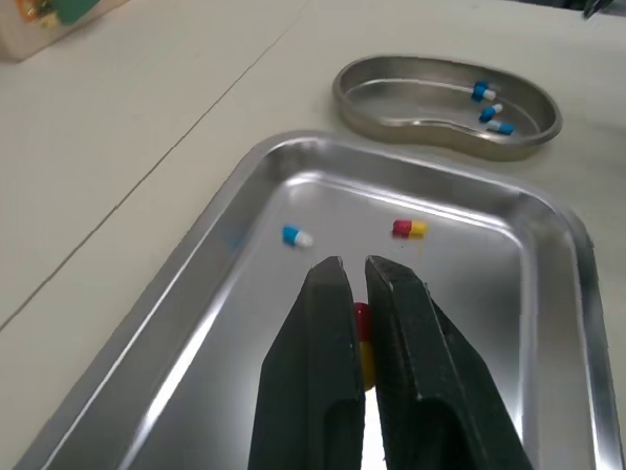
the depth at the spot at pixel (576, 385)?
It's about 0.175m away.

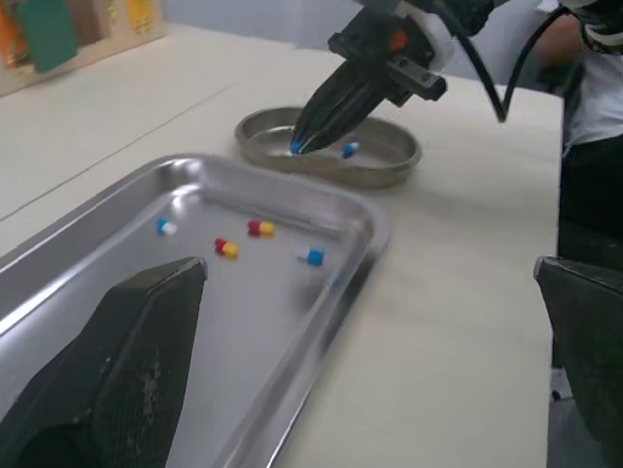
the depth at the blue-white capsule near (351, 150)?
It's about 0.463m away.

